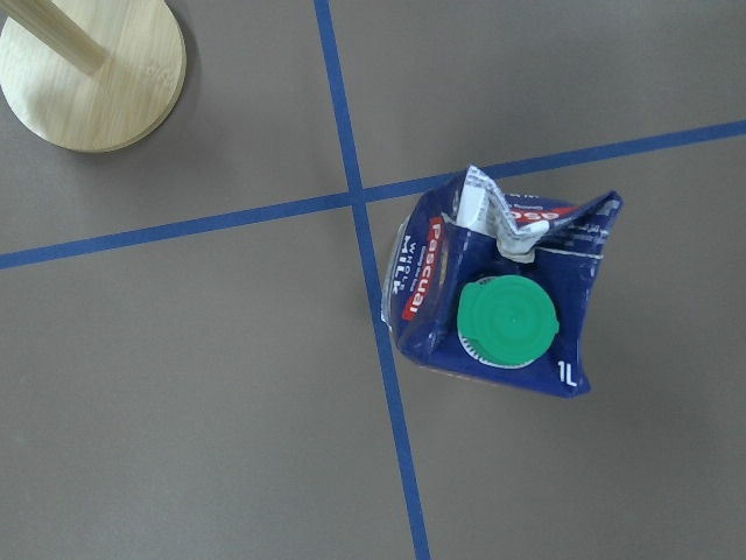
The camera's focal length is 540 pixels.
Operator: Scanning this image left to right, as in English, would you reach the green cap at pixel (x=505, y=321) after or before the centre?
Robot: after
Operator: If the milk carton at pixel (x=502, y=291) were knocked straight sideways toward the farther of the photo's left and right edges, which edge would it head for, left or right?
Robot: left
